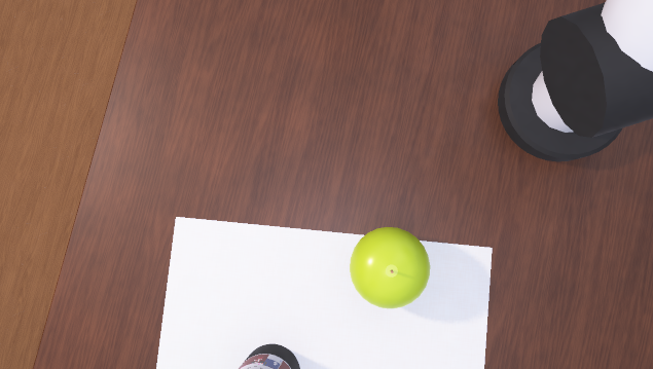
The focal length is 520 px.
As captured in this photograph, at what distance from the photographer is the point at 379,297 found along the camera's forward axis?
19.20 inches

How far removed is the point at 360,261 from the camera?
49.3 cm

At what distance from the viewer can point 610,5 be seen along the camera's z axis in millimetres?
339

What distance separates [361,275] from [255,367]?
4.83 inches

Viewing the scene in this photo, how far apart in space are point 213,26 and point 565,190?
42.1cm

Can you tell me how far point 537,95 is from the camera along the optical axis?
502 millimetres

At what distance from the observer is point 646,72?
1.130 ft

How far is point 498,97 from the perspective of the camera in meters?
0.551

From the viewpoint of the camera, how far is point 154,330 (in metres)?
0.564

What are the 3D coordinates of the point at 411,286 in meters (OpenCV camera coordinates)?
(0.079, 0.093, 0.484)

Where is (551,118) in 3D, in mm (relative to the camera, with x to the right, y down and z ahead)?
(217, -63, 496)

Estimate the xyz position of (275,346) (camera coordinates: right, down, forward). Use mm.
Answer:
(-52, 165, 543)

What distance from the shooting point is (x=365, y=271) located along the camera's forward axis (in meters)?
0.487

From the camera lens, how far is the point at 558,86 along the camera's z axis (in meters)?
0.414
